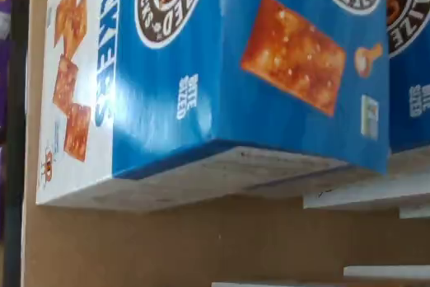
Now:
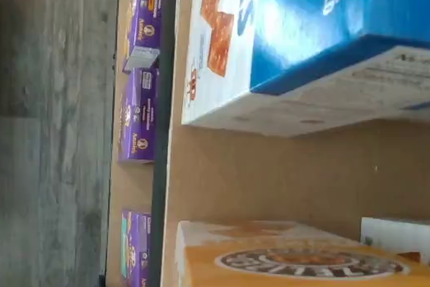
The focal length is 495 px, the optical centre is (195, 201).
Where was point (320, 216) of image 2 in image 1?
[175, 285]
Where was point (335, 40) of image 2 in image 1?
[188, 141]
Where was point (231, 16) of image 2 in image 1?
[88, 108]
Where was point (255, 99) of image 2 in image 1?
[116, 183]
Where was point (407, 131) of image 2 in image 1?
[241, 203]
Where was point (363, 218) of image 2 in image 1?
[213, 284]
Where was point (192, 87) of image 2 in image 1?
[47, 169]
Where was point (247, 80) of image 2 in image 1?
[109, 166]
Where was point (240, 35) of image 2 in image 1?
[98, 126]
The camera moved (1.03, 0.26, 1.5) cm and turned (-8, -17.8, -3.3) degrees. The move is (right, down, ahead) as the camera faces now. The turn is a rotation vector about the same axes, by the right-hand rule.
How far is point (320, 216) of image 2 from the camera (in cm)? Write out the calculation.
Same point in image 1: (175, 285)
Lens distortion: small
Without the rotation = (175, 285) rotated by (8, 17.8, 3.3) degrees = (329, 220)
Disparity in x = 329 − 320 = 9 px, too small to triangulate
Estimated depth ≈ 34.3 cm
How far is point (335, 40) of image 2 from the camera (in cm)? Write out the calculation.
Same point in image 1: (188, 141)
Lens distortion: small
Without the rotation = (188, 141) rotated by (8, 17.8, 3.3) degrees = (354, 68)
Disparity in y = 68 − 40 = 28 px
Pixels from centre = 68 − 201 = -133 px
Depth = (focal length × move down − pixels from centre × move ahead) ÷ disparity = (495 × 0.26 − (-133) × 1.5) ÷ 28 = (128.7 − (-199.5)) ÷ 28 = 328.2 ÷ 28 = 11.7 cm
